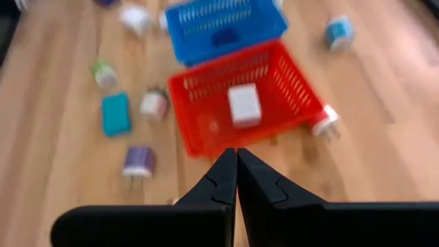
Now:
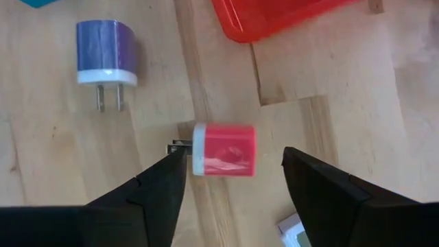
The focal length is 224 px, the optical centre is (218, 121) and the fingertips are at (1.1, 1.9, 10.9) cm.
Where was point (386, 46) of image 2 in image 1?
[281, 162]
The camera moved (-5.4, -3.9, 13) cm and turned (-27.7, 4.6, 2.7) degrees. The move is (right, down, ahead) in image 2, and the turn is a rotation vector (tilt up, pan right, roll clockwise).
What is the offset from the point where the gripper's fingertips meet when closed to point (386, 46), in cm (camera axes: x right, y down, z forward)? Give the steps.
Match in image 1: (281, 162)
Lens distortion: small
Corrected for the turn = (281, 162) rotated by (27.7, -4.6, -2.7) degrees = (263, 49)
Parallax in x = 263 - 386 = -123 px
Pixels from centre = 263 - 218 = 45 px
Depth = (focal length * move right - pixels from centre * move ahead) / parallax = (224 * (-5.4) - 45 * 13) / (-123) = (-1209.6 - 585) / (-123) = -1794.6 / (-123) = 14.6 cm
Right of the camera: about 11.1 cm
Down from the camera: about -5.0 cm
From the fingertips = (right, down, depth) - fingertips = (11.1, -5.0, 14.6) - (1.1, 1.9, 10.9) = (10.0, -6.9, 3.7) cm
Between the fingers? no
